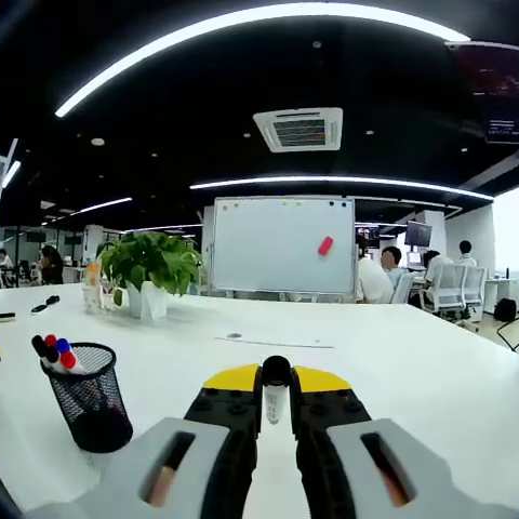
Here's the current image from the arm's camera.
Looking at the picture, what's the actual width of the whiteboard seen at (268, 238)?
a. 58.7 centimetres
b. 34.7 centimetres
a.
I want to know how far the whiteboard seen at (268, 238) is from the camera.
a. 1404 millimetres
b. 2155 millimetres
a.
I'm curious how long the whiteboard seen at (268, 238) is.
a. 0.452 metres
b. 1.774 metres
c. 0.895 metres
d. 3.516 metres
c.
